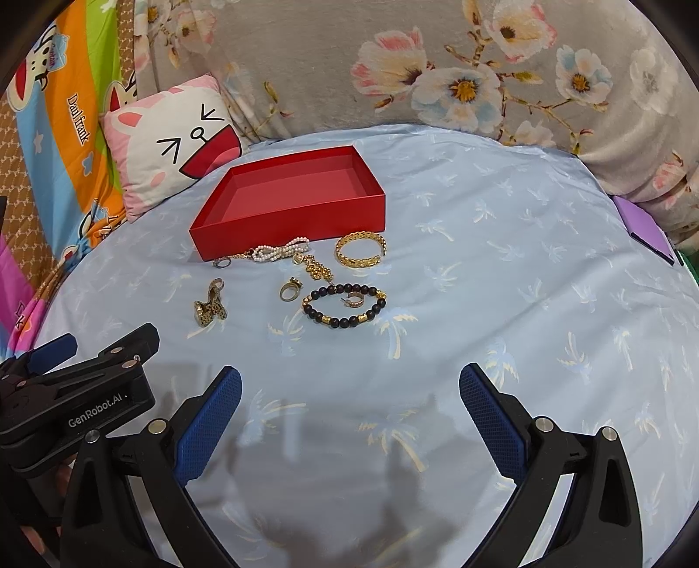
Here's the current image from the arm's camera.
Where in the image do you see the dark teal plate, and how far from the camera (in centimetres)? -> I can't tell, because I don't see any dark teal plate.
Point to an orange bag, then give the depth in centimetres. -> I can't see the orange bag here.
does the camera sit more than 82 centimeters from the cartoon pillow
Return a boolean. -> false
